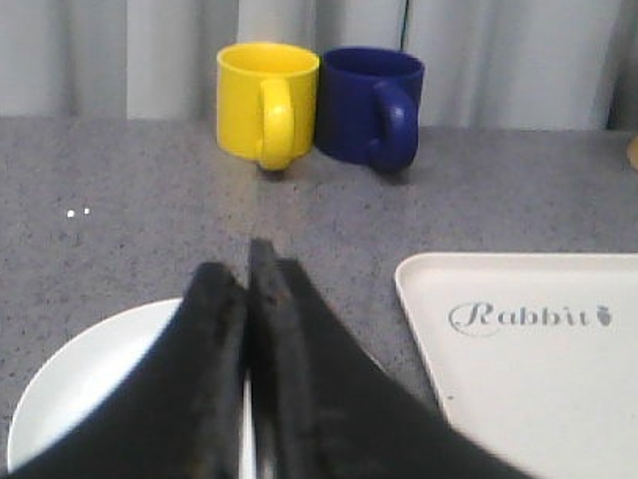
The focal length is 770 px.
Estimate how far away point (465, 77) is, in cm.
73.0
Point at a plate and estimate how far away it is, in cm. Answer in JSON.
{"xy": [88, 368], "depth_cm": 40.2}
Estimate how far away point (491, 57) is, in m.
0.723
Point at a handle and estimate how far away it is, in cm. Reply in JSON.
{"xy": [277, 104], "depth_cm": 60.0}
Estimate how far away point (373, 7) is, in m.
0.688
